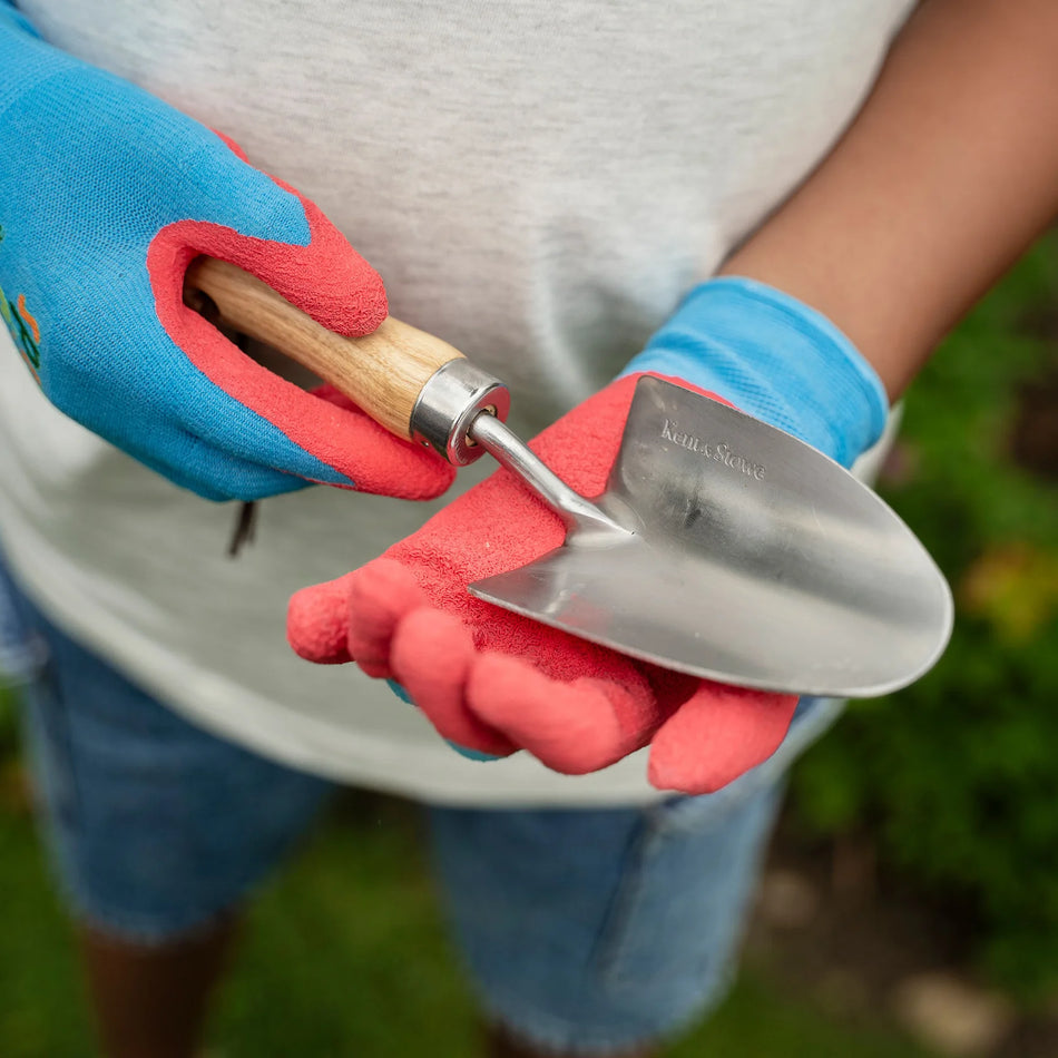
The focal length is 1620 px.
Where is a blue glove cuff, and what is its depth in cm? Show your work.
Location: (773, 363)
Edge pixels: (675, 314), (884, 421)
Size in the image = sqrt((884 - 675)^2 + (421 - 314)^2) = 235 px
Real size ≈ 7.8 cm
Distance = focal length * real size / size in the image = 1620 * 7.8 / 235 = 53.8 cm
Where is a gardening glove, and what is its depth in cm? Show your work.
Location: (516, 528)
Edge pixels: (431, 719), (836, 332)
Size in the image = sqrt((836 - 431)^2 + (719 - 332)^2) = 560 px
Real size ≈ 16.9 cm
Distance = focal length * real size / size in the image = 1620 * 16.9 / 560 = 48.9 cm
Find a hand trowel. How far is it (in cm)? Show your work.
Location: (662, 520)
Edge pixels: (188, 286), (934, 654)
Size in the image = sqrt((934 - 188)^2 + (654 - 286)^2) = 832 px
Real size ≈ 25.7 cm
Distance = focal length * real size / size in the image = 1620 * 25.7 / 832 = 50.0 cm
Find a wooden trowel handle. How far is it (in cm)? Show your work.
Location: (330, 353)
Edge pixels: (187, 275), (446, 453)
Size in the image = sqrt((446 - 187)^2 + (453 - 275)^2) = 314 px
Real size ≈ 10.1 cm
Distance = focal length * real size / size in the image = 1620 * 10.1 / 314 = 52.1 cm
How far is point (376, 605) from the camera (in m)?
0.455
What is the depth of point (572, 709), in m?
0.451
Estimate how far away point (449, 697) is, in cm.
45.5
